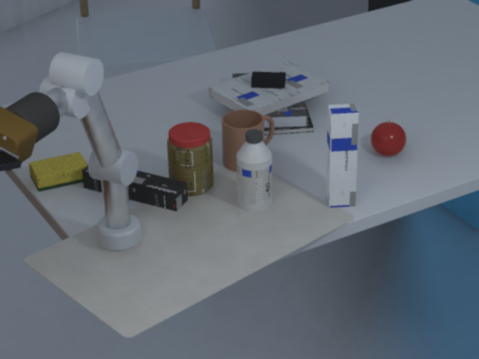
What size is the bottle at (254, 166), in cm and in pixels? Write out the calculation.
True size ≈ 14.7 cm
Edge pixels: (254, 129), (254, 211)
Size in the image = 211 − 129 = 82 px
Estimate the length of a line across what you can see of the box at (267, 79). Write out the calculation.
True size ≈ 6.9 cm
Edge pixels: (251, 79), (285, 80)
Size in the image = √((285 − 251)² + (80 − 79)²) = 34 px
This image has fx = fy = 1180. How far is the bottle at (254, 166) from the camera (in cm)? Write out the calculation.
Distance = focal length × true size ÷ size in the image = 1180 × 14.7 ÷ 82 = 211.5 cm
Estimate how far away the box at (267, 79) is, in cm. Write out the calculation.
Distance = focal length × true size ÷ size in the image = 1180 × 6.9 ÷ 34 = 239.5 cm
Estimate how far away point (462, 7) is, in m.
2.88
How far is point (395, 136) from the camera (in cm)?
221.6
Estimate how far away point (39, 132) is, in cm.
168.1
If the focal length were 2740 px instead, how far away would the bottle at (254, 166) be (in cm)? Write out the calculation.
Distance = focal length × true size ÷ size in the image = 2740 × 14.7 ÷ 82 = 491.2 cm
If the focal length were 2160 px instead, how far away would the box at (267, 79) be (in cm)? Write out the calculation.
Distance = focal length × true size ÷ size in the image = 2160 × 6.9 ÷ 34 = 438.4 cm
